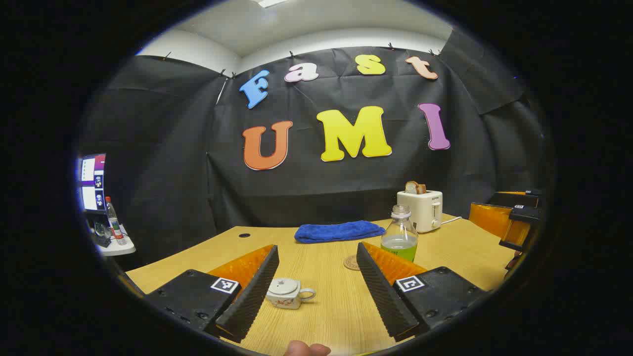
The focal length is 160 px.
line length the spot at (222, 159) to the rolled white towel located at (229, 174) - not found
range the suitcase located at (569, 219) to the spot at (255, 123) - not in the image
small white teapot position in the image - (287, 292)
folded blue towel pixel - (339, 231)
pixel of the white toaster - (421, 210)
